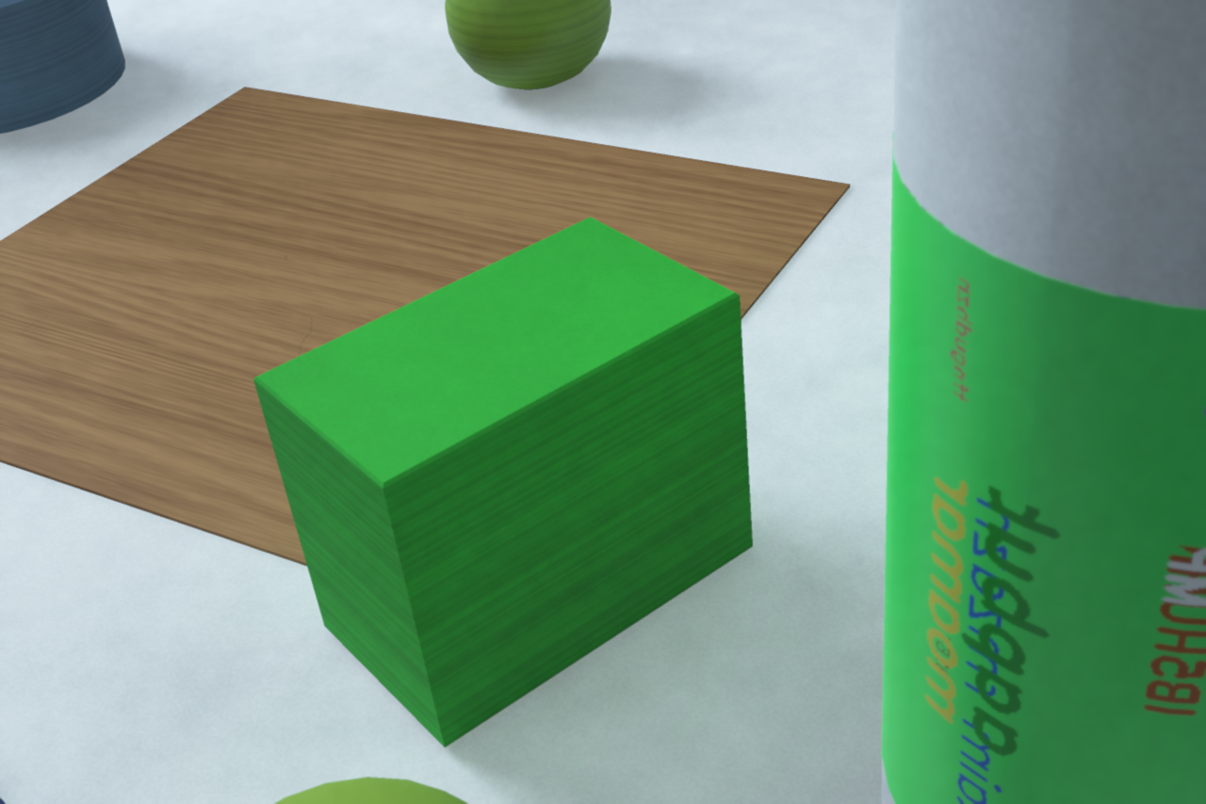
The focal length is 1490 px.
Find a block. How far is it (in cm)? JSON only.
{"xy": [515, 467], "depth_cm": 28.6}
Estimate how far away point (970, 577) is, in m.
0.190
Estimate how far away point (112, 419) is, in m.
0.418
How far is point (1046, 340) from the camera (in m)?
0.161
